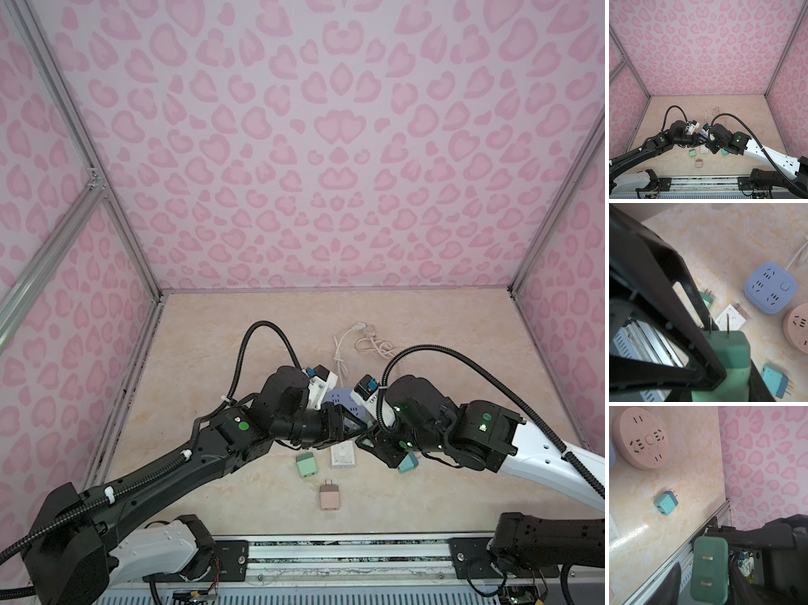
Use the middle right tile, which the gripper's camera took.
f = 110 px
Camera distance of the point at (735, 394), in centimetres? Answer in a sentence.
The estimated depth of the point at (735, 394) from the camera is 7.2 centimetres.

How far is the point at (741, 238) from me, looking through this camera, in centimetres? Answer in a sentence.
The distance between the lens and the point at (741, 238) is 31.6 centimetres.

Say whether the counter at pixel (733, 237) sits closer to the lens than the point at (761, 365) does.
no

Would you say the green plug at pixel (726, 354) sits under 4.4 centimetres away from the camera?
no

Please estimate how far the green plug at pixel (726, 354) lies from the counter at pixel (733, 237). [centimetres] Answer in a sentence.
The Euclidean distance from the green plug at pixel (726, 354) to the counter at pixel (733, 237) measures 33.7 centimetres.

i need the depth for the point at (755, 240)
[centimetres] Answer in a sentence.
The camera sees the point at (755, 240) at a depth of 30.3 centimetres.

